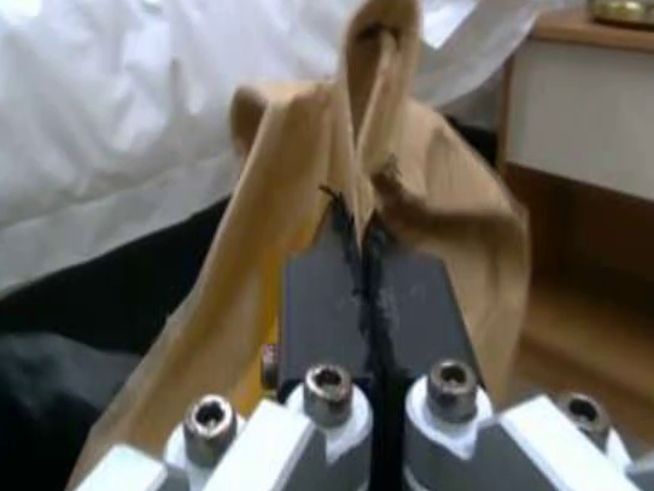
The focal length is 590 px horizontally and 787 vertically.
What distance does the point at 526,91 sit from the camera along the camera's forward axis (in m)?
0.916

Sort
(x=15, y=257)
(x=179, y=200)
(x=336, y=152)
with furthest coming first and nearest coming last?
1. (x=179, y=200)
2. (x=15, y=257)
3. (x=336, y=152)

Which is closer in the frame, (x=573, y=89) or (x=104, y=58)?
(x=104, y=58)

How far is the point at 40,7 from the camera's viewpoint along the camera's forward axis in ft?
1.546

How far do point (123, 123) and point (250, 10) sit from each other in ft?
0.586

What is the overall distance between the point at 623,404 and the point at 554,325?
0.148m

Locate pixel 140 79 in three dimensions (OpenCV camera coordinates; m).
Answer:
(-0.171, -0.114, 0.527)

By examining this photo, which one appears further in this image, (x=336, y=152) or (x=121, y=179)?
(x=121, y=179)

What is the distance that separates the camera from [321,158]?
153 mm

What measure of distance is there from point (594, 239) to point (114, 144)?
1.011m

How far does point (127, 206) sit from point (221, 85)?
0.132m

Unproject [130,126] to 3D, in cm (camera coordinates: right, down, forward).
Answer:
(-17.8, -8.1, 52.0)

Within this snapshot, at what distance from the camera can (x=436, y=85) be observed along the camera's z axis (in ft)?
2.640

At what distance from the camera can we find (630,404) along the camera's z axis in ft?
3.003

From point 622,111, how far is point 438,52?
273mm

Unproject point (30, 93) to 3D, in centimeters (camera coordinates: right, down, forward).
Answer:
(-24.0, -9.2, 46.1)

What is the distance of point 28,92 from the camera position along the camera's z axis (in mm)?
460

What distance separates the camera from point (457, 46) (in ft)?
2.578

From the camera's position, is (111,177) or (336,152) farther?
(111,177)

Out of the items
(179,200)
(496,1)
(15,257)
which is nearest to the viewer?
(15,257)

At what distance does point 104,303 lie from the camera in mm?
610

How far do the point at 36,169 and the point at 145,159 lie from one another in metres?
0.096

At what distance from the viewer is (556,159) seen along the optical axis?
90.5 cm
